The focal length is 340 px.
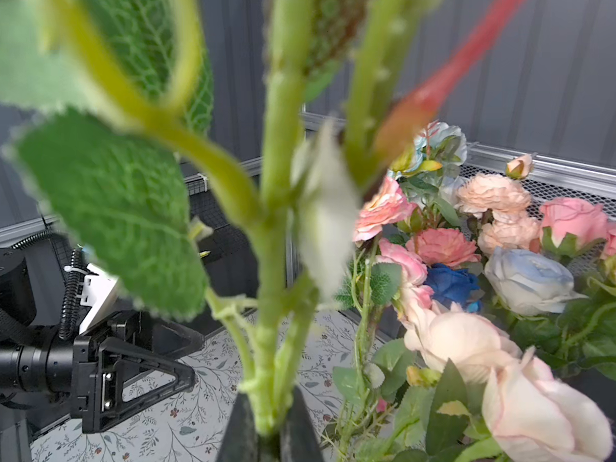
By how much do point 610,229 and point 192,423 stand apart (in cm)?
70.5

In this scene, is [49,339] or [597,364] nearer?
[49,339]

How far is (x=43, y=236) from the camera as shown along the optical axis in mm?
572

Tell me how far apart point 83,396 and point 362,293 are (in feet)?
0.766

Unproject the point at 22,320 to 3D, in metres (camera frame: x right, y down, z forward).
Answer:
(-0.243, 0.071, 0.272)

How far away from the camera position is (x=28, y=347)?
10.78 inches

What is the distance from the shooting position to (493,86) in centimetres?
54.9

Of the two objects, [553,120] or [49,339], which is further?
[553,120]

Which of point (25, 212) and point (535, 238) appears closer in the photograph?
point (535, 238)

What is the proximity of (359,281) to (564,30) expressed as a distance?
0.437m

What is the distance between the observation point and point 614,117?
466 mm

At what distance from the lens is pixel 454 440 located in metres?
0.248

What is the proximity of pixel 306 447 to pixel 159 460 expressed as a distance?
70.2 cm

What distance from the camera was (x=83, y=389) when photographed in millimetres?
255

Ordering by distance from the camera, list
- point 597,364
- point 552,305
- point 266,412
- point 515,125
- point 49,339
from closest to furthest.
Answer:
1. point 266,412
2. point 49,339
3. point 552,305
4. point 597,364
5. point 515,125

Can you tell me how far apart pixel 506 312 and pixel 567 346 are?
60 millimetres

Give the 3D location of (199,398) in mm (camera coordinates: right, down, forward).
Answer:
(-234, 329, 725)

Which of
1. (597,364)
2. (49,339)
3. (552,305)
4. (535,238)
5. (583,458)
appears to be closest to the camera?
(583,458)

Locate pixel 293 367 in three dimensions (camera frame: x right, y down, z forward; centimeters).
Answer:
(-0.4, 3.2, 8.9)

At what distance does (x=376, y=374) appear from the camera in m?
0.297

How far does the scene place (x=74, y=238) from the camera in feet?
0.191

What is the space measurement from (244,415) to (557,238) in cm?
41.1

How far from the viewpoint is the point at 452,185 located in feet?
1.550
